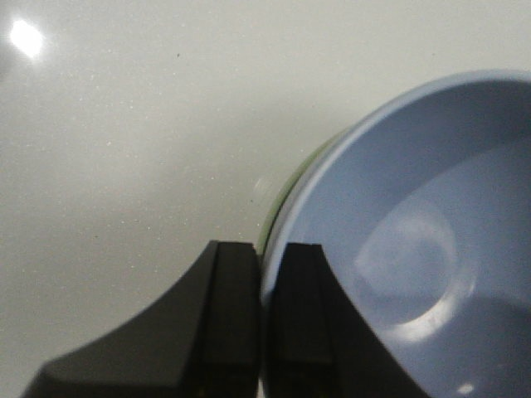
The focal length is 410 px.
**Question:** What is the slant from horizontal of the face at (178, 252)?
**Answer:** 0°

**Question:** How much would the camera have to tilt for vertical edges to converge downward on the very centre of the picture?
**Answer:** 5°

